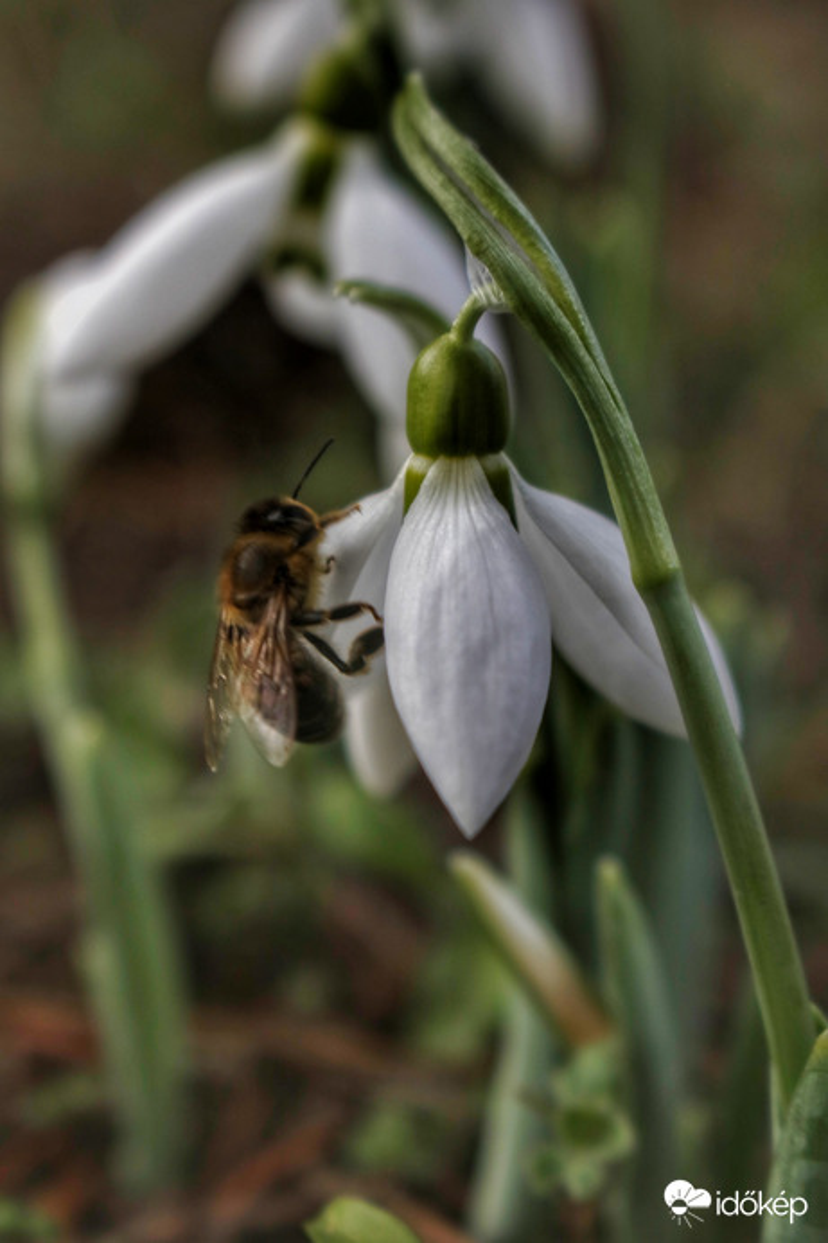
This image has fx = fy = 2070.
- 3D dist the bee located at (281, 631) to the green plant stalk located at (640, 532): 0.029m
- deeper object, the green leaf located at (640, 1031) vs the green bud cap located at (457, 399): the green leaf
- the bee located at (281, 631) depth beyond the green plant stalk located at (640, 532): 0.021m
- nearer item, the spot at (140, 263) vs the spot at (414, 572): the spot at (414, 572)
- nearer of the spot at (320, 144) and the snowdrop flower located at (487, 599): the snowdrop flower located at (487, 599)
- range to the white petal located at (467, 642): 0.104m
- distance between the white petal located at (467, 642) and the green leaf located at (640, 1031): 0.040m
